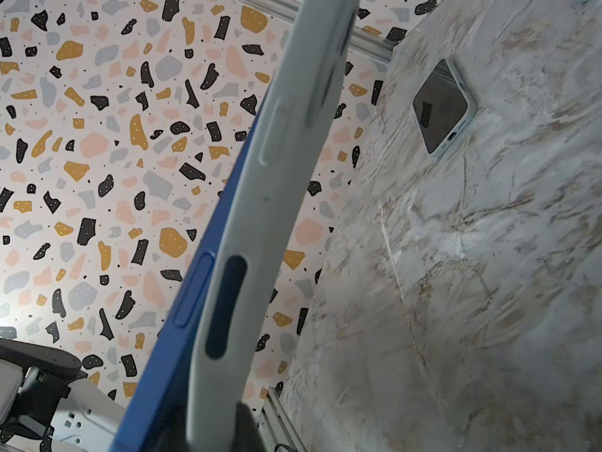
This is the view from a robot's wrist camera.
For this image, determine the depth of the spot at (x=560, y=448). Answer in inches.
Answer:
10.9 in
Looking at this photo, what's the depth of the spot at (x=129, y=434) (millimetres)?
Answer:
81 mm
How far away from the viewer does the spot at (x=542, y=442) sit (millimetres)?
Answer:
287 mm
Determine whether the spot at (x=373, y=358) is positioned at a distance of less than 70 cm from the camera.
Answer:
Yes
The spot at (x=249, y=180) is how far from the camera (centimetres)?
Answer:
9.1 cm
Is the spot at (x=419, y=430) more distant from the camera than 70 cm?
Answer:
No
